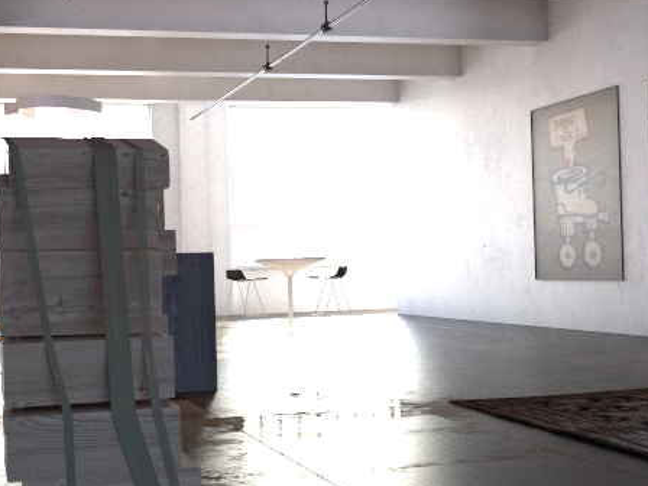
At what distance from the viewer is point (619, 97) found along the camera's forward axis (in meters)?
13.7

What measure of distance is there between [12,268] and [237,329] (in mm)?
14055

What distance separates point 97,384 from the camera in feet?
11.8

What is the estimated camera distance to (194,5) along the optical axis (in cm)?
1430

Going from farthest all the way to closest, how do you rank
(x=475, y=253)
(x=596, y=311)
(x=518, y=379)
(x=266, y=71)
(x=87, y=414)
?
(x=475, y=253), (x=266, y=71), (x=596, y=311), (x=518, y=379), (x=87, y=414)

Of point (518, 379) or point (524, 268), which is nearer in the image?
point (518, 379)

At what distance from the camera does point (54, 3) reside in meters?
13.9

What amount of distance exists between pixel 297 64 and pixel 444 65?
2150mm

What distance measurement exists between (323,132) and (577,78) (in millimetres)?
9564

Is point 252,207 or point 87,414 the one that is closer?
point 87,414

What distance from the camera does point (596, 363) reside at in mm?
10015

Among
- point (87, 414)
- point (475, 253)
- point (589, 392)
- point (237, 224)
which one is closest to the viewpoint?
point (87, 414)

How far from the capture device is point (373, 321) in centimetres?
1859

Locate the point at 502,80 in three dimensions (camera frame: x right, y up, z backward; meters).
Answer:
(2.35, 2.14, -16.76)

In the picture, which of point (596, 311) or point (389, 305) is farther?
point (389, 305)

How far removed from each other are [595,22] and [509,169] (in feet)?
9.50

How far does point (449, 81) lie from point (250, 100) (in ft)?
11.1

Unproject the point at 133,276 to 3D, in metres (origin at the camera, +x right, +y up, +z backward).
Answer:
(-0.56, -0.10, -3.83)

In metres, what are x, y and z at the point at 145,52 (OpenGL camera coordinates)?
(-2.34, 2.50, -17.03)

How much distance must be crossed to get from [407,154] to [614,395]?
13.3 metres

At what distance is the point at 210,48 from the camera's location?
56.7ft

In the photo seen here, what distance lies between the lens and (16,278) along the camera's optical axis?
3748mm

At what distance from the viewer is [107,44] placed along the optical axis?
16.9 meters
